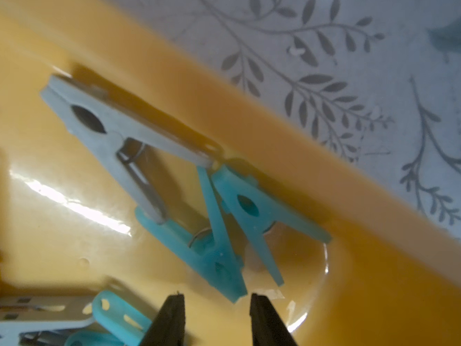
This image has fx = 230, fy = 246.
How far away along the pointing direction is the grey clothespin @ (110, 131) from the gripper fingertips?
About 1.0 centimetres.

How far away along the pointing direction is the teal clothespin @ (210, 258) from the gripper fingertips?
About 0.7 centimetres.

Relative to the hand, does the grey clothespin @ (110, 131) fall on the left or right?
Left!

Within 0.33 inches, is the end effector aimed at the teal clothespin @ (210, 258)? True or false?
false

